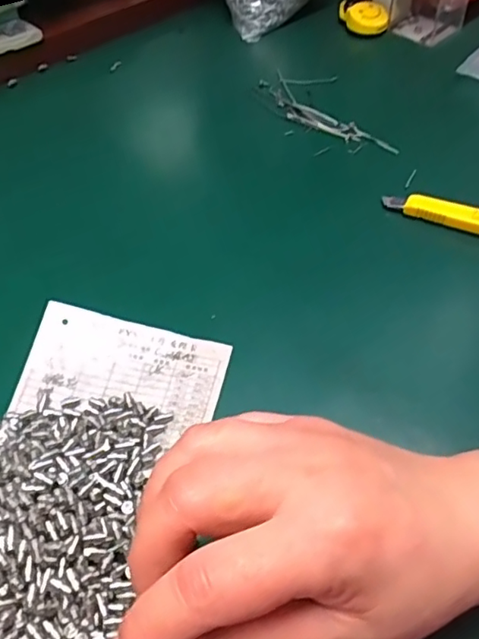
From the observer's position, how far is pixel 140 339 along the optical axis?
33.5cm

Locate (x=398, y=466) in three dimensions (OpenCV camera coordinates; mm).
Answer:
(55, 51, 197)

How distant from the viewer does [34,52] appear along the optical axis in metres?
0.55

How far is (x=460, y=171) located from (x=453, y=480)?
45.2 centimetres

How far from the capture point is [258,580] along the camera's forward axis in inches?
6.18

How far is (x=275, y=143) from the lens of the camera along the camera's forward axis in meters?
0.49

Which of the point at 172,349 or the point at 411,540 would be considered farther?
the point at 172,349

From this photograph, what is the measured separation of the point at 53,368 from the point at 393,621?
0.22 meters

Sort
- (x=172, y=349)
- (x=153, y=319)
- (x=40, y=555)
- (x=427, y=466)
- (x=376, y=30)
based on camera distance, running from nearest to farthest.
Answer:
(x=427, y=466)
(x=40, y=555)
(x=172, y=349)
(x=153, y=319)
(x=376, y=30)

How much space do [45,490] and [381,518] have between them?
0.17m

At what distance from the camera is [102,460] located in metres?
0.28

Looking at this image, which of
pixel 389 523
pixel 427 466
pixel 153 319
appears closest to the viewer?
pixel 389 523

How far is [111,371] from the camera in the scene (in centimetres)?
32.5

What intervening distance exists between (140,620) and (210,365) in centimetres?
17.4

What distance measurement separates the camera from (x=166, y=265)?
1.651 feet

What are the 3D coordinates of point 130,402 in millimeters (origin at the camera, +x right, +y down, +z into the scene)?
(-59, 45, 311)

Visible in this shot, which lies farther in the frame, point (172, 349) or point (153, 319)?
point (153, 319)

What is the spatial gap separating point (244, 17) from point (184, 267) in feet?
0.96

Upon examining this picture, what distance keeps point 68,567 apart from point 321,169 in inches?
13.30

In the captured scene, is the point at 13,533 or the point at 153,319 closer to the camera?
the point at 13,533

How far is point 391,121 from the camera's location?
622mm

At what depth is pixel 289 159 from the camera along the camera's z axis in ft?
1.55

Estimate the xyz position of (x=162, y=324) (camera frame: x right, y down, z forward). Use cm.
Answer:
(-6.8, 0.4, 50.5)
